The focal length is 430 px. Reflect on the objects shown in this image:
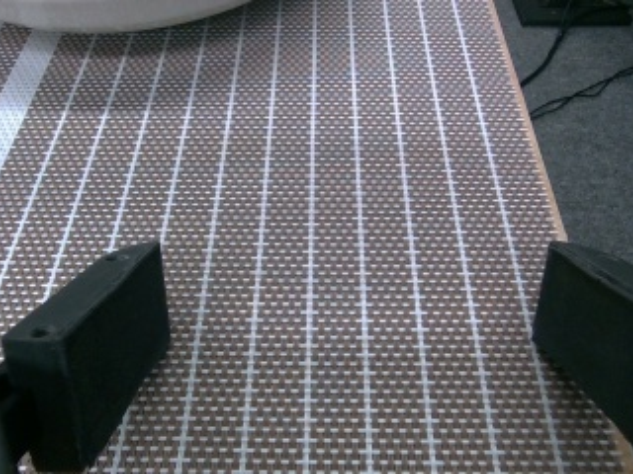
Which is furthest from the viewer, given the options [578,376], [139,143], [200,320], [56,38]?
[56,38]

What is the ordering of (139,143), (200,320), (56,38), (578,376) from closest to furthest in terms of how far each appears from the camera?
(578,376)
(200,320)
(139,143)
(56,38)

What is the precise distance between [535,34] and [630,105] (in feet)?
1.034

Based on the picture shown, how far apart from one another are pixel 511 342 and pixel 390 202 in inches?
1.79

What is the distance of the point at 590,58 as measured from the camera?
112.3 centimetres

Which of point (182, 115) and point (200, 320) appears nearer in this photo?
point (200, 320)

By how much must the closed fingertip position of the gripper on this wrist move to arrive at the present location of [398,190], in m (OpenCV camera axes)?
(0.014, -0.019, 0.006)

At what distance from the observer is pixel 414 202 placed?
0.117m

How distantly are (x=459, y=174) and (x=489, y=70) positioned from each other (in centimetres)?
4.6

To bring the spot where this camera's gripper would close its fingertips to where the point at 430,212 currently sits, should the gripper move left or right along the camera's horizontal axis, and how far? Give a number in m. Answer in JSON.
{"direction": "right", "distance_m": 0.022}

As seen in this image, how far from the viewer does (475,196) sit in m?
0.117

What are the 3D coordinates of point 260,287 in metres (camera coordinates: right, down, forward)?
(-0.014, 0.012, 0.105)

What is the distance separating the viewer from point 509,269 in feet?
0.351

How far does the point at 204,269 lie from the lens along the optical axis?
0.108 metres

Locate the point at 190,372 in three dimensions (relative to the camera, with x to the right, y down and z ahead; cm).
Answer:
(-2.8, 3.0, 9.6)

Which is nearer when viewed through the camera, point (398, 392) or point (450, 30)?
point (398, 392)

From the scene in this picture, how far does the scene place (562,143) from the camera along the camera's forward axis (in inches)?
38.88

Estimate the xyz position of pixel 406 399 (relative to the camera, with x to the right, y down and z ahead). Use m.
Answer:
(0.019, 0.035, 0.092)

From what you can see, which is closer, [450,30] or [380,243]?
[380,243]

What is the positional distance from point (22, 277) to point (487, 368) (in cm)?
11.4

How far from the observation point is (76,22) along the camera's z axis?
0.397 ft

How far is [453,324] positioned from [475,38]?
0.345ft

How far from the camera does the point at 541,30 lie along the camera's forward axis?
46.40 inches

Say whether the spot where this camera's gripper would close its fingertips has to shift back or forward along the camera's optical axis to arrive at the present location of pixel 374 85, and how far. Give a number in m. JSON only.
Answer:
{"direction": "forward", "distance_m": 0.026}

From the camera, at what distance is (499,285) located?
0.105 m

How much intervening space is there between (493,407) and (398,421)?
21 mm

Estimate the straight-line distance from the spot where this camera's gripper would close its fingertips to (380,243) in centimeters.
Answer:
0.9
